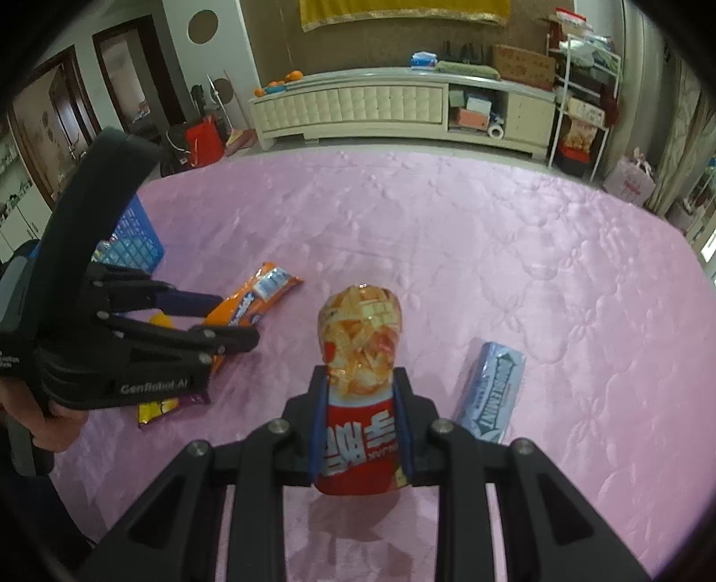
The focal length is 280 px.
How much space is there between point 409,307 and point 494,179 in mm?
210

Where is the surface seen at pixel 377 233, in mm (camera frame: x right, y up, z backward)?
(15, 61, -231)

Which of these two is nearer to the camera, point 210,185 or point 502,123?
point 210,185

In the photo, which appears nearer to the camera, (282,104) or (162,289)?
(162,289)

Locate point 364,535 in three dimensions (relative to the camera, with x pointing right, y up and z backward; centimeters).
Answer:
(0.3, -12.1, -10.5)

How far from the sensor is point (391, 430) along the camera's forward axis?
3.74 inches

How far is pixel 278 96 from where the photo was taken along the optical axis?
3.758 feet

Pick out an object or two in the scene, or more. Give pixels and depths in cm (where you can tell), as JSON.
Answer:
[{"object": "yellow packet", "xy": [159, 320]}, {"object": "cream cabinet", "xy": [358, 108], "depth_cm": 116.0}, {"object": "blue gum pack", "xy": [492, 390], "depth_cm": 12.5}]

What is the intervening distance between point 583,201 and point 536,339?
233 mm

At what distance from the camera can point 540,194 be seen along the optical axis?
0.246 m

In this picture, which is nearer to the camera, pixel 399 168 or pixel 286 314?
pixel 286 314

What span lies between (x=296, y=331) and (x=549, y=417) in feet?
0.577

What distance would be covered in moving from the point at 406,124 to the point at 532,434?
146.8 centimetres

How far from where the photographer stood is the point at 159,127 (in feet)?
7.700

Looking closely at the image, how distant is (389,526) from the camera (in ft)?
0.351

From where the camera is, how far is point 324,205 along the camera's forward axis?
266mm

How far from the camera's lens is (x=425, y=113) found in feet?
3.631

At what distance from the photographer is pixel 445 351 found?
163 millimetres
